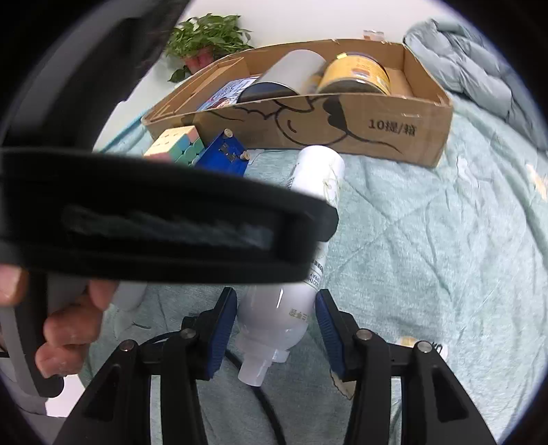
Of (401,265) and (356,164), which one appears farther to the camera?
(356,164)

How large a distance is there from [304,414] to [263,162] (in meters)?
0.24

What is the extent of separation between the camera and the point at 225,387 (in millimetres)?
109

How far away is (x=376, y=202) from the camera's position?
166 millimetres

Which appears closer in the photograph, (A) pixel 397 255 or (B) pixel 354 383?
(B) pixel 354 383

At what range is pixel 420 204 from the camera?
154 millimetres

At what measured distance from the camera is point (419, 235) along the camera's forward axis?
0.461 ft

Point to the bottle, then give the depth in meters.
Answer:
(291, 309), 0.098 meters

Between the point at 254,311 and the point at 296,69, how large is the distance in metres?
0.25

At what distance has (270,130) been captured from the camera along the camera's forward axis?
8.62 inches

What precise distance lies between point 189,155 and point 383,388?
0.28 m

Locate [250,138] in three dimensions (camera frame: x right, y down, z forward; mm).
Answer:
(-29, -101, 239)

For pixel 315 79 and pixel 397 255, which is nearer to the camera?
pixel 397 255

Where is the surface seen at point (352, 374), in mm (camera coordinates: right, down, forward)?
(28, 54, 57)

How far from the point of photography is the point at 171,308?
6.07 inches

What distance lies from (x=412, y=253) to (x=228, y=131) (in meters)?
0.22

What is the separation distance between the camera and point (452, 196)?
0.15m

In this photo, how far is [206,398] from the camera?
0.10 m
